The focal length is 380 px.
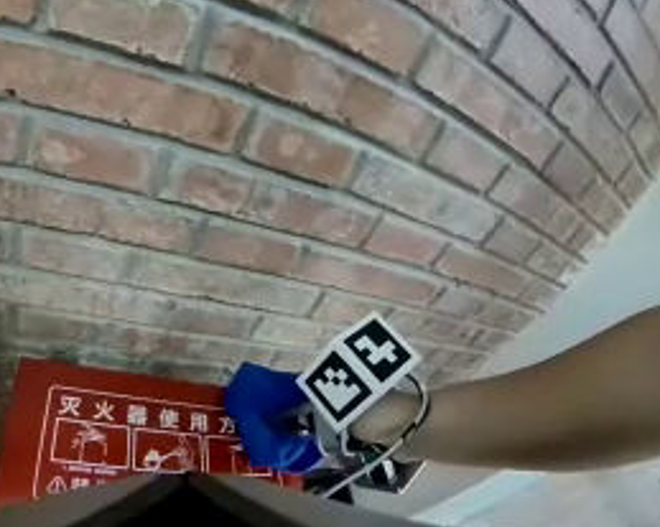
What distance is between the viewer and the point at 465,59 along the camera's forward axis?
36.1 cm

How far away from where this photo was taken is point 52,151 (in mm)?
259

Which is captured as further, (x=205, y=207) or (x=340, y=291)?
(x=340, y=291)

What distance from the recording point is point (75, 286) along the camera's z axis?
0.353m

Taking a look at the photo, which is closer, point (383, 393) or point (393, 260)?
point (383, 393)

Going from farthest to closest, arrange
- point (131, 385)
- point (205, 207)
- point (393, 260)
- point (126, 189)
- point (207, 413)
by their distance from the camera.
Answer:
point (393, 260), point (207, 413), point (131, 385), point (205, 207), point (126, 189)

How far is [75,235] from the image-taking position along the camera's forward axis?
31.6 cm

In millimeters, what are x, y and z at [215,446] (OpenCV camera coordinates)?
(-125, 220, 415)

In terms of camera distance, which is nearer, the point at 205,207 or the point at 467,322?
the point at 205,207

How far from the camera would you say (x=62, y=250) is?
0.319 metres

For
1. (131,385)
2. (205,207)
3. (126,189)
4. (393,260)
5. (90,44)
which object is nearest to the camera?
(90,44)

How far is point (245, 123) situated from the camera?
1.051ft

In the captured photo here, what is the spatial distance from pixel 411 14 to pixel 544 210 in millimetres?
358

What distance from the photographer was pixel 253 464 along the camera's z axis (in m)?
0.429

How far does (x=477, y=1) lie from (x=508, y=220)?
29.2 cm

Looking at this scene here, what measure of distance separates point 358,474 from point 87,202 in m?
0.373

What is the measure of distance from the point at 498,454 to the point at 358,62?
34.3 cm

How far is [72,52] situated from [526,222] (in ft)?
1.889

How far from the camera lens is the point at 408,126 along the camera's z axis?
386 millimetres

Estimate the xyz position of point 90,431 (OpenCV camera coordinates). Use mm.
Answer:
(-242, 182, 328)

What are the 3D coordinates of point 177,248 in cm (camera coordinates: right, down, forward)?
(-15.4, -1.7, 37.3)

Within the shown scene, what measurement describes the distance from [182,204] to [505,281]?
523mm

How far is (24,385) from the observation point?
1.014 feet
